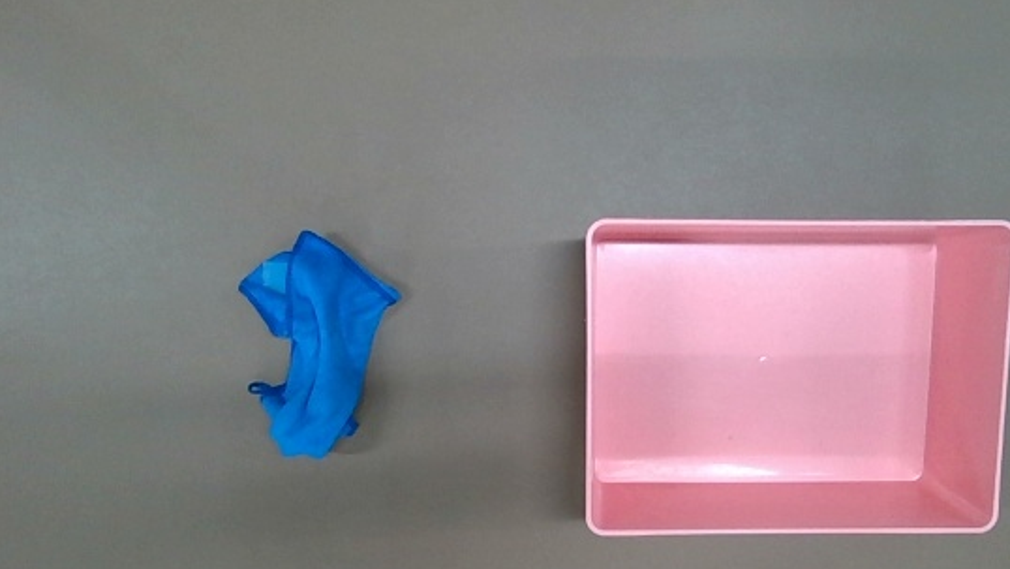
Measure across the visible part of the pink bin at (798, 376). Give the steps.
True span ≈ 33.4 cm
Edge pixels: (588, 377), (1007, 377)
Apparent span = 1007 − 588 = 419 px
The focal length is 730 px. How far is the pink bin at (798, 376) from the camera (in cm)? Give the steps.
Distance = focal length × true span ÷ apparent span = 730 × 33.4 ÷ 419 = 58.2 cm
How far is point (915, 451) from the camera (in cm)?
65.1
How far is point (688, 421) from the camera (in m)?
0.648
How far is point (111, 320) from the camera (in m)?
0.640
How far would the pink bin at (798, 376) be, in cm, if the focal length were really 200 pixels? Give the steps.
Distance = focal length × true span ÷ apparent span = 200 × 33.4 ÷ 419 = 15.9 cm
